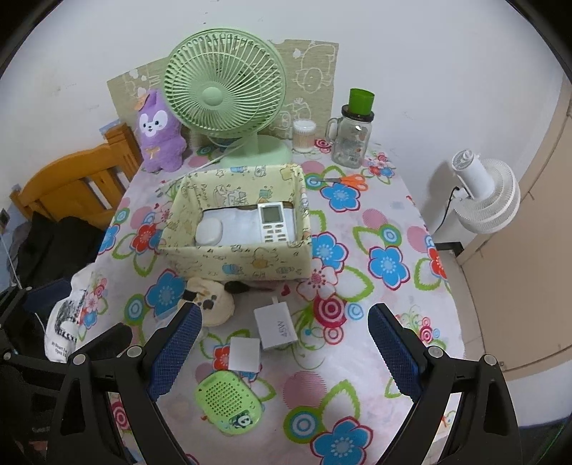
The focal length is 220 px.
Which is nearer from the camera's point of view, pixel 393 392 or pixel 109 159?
pixel 393 392

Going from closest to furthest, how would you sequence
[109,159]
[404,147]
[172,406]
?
[172,406], [109,159], [404,147]

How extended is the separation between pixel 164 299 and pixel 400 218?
459mm

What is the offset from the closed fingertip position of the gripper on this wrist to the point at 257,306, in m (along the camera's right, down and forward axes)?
(-0.040, 0.052, 0.179)

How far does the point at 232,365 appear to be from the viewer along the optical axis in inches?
9.48

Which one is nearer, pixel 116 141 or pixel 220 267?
pixel 220 267

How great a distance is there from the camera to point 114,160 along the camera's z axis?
479mm

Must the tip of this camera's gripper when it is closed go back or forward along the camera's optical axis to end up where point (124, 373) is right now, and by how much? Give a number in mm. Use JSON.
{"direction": "back", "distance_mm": 77}

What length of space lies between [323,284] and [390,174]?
34.4cm

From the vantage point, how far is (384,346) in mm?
88

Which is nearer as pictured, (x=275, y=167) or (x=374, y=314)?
(x=374, y=314)

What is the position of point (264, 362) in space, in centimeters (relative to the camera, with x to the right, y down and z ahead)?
(-2.7, 15.6, 26.4)

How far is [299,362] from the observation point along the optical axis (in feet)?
0.865

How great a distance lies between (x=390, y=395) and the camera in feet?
0.747

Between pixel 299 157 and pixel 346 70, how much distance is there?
0.867 feet

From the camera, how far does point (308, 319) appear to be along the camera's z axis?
11.68 inches

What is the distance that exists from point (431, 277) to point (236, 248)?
33.1 centimetres

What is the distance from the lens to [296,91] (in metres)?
0.443

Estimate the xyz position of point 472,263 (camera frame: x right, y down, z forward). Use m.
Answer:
(1.169, 0.118, 0.997)

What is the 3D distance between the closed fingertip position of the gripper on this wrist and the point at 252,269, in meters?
0.162

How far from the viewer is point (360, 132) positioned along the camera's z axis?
399 millimetres

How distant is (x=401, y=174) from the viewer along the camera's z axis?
26.46 inches

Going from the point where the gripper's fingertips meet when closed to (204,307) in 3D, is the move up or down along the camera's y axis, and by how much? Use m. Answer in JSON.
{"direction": "down", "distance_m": 0.048}

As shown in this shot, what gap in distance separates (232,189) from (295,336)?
0.250 metres

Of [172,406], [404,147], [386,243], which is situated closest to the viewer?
[172,406]

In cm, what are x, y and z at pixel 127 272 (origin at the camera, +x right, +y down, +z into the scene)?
(-29.3, 5.1, 33.4)

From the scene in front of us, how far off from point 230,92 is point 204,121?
78 millimetres
